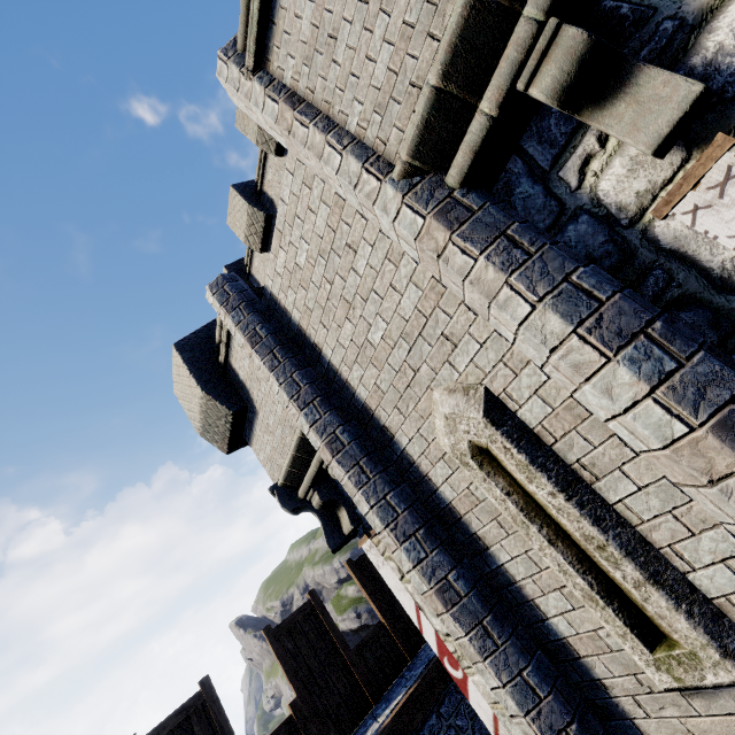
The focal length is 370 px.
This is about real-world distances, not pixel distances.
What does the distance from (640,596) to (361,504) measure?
2599 millimetres

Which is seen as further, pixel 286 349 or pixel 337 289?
pixel 286 349

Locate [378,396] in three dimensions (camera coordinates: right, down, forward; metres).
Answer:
(0.13, 0.34, 4.32)

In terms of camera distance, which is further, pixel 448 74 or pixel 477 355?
pixel 477 355

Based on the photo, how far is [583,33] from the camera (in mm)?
1855

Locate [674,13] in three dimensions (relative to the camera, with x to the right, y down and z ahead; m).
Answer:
(1.56, -1.80, 1.87)

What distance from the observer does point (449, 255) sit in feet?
8.25

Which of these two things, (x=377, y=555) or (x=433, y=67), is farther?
(x=377, y=555)

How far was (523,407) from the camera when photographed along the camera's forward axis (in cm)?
303

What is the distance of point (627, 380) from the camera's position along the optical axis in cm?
196

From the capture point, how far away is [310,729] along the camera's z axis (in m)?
5.66

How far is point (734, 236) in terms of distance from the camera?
5.72 ft

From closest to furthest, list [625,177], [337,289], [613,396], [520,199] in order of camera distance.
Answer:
1. [613,396]
2. [625,177]
3. [520,199]
4. [337,289]

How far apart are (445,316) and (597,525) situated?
201cm

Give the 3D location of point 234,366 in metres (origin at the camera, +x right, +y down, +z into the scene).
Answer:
(-2.19, -0.01, 6.06)

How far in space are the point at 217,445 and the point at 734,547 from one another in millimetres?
6770

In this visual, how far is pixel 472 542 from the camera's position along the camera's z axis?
153 inches

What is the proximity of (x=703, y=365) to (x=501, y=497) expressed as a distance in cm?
191

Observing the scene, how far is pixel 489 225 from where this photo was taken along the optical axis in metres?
2.39

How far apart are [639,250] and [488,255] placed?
2.92 ft

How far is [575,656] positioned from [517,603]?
0.58 meters

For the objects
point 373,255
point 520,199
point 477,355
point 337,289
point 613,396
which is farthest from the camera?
point 337,289

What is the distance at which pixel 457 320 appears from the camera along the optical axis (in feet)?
10.7
